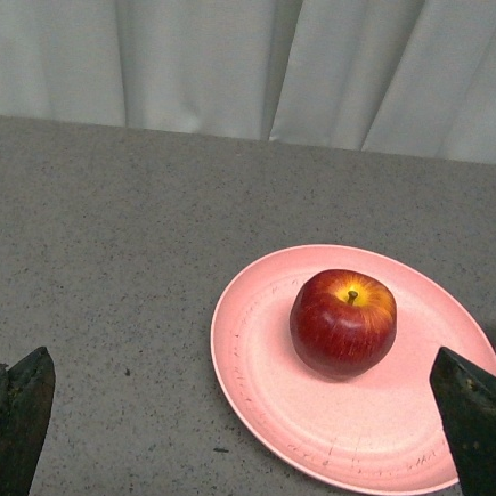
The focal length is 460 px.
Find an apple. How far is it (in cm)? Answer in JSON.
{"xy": [342, 324], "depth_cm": 31.5}
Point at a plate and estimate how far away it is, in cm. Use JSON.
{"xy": [363, 433], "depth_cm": 33.5}
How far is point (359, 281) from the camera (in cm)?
34.2
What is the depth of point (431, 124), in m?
0.593
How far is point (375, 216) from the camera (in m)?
0.527
